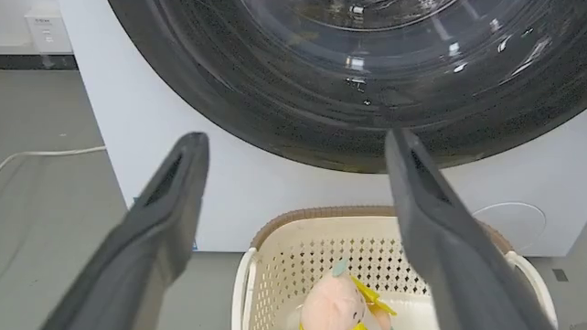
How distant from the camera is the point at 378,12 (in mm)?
435

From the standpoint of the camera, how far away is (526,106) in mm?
400

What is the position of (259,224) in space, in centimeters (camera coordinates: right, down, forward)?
(-4.7, 7.9, 60.7)

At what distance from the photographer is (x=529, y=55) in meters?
0.380

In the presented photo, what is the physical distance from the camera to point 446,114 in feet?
1.368

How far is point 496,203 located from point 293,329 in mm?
296

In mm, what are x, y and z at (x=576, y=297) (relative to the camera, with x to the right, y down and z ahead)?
(392, 185, 619)

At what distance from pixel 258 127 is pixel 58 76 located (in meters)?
0.886

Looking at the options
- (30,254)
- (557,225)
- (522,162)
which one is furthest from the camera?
(30,254)

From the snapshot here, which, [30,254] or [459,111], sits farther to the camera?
[30,254]

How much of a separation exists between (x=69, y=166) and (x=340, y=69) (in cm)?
63.3

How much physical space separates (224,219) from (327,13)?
12.06 inches

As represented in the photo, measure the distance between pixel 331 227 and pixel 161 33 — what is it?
0.301m

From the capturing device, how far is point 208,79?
1.356 ft

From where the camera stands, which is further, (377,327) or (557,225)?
(557,225)

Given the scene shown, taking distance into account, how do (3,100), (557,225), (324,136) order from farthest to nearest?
(3,100)
(557,225)
(324,136)

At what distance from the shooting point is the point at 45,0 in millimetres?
993

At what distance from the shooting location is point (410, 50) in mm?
446

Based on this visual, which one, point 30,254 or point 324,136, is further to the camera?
point 30,254

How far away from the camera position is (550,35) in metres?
0.366

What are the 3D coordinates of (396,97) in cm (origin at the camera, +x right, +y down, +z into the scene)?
(9.8, -6.5, 42.4)

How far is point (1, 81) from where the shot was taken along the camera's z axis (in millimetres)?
1102

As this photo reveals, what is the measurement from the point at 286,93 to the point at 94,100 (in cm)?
21.2
